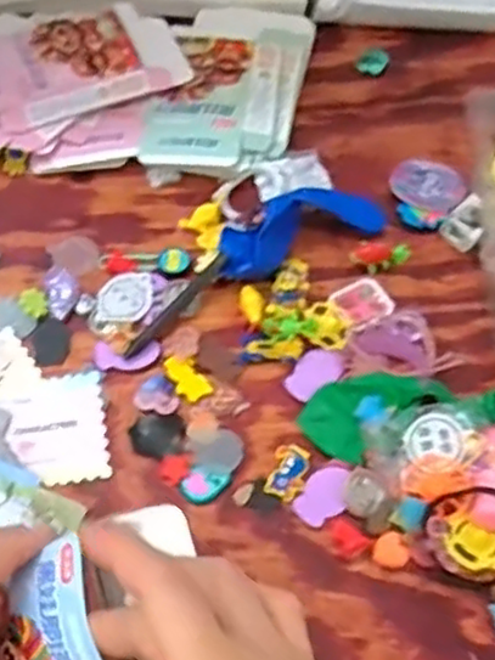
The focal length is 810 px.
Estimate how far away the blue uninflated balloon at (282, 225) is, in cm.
48.9
